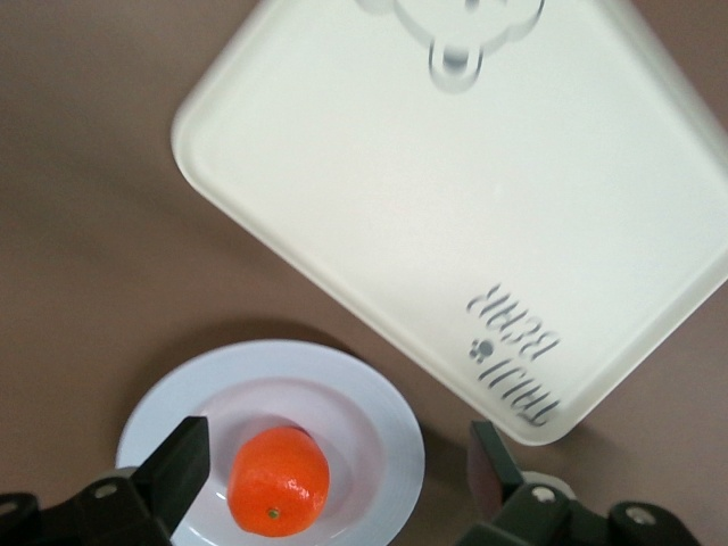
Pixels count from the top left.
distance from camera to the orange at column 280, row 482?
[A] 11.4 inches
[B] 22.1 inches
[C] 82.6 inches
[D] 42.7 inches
[A]

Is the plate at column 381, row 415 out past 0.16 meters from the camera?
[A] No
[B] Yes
[B]

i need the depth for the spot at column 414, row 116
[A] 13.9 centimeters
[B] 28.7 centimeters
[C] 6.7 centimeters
[B]

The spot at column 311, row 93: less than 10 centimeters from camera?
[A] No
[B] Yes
[A]

